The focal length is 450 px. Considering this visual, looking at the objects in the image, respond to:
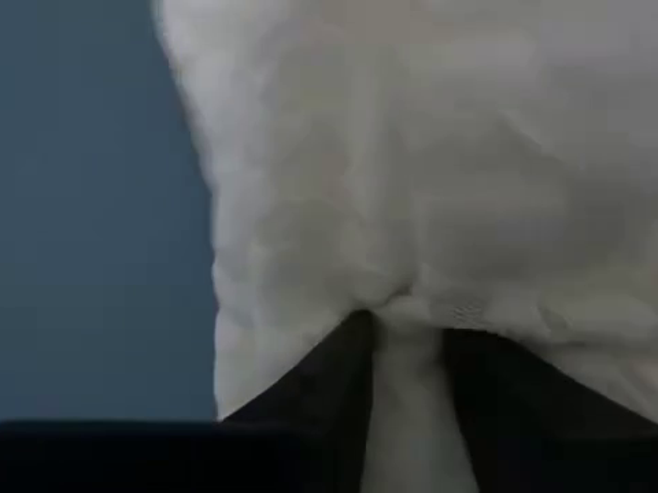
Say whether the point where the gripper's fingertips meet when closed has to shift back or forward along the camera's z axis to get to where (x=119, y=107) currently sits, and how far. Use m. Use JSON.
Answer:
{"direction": "forward", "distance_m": 0.045}

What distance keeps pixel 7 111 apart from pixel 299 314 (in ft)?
0.467

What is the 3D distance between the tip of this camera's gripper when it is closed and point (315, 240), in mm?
32

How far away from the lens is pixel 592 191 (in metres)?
0.092

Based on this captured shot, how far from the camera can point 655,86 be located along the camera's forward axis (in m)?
0.087

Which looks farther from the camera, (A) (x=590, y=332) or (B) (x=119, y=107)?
(B) (x=119, y=107)

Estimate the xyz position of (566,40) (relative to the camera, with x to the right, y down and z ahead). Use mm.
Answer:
(51, -45, 91)

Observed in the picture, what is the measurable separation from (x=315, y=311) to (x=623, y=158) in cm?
7.9

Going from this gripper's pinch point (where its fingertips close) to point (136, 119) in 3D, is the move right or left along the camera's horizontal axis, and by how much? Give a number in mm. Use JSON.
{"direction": "left", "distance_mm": 82}

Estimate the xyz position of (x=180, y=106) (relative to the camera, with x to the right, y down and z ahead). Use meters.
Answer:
(-0.045, -0.043, 0.142)

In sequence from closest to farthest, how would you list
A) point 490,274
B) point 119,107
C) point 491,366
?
point 491,366, point 490,274, point 119,107

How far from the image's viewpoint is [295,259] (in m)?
0.115

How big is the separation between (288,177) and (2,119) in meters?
0.132

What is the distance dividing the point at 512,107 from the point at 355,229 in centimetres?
4.6

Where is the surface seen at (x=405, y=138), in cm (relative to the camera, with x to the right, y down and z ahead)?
(1.8, -2.5, 10.3)

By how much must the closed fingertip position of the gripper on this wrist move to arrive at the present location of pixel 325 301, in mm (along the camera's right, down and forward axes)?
(-21, -5, 7)

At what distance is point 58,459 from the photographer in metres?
0.038

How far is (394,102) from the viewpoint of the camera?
104 millimetres

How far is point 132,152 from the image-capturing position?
152 mm

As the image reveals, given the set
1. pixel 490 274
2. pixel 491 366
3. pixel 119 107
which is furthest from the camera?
pixel 119 107

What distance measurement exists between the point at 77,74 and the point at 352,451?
0.511 ft

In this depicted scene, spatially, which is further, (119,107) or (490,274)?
(119,107)

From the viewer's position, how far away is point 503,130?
96mm

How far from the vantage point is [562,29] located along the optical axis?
92 mm

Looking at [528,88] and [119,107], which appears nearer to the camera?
[528,88]

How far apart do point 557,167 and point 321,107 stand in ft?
0.188

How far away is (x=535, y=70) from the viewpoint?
3.67 inches
